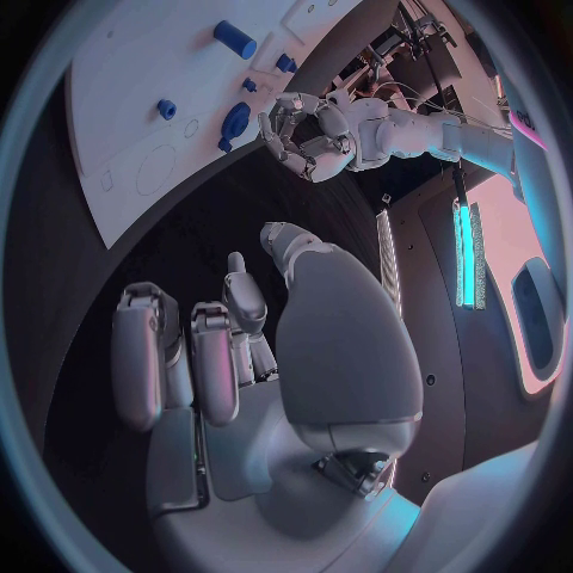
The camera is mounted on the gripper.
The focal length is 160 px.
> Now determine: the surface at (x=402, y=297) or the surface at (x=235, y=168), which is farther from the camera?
The surface at (x=402, y=297).
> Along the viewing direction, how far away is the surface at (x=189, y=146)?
17.1 cm.
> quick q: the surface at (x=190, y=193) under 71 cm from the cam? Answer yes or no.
Yes.
